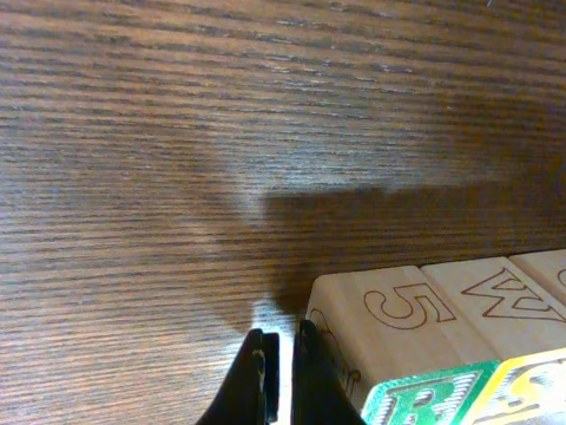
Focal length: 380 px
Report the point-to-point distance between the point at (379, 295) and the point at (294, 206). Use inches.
1.2
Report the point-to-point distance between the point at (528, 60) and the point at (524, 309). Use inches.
2.2
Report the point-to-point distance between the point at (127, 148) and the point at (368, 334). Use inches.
2.4
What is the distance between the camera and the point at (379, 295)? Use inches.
3.6
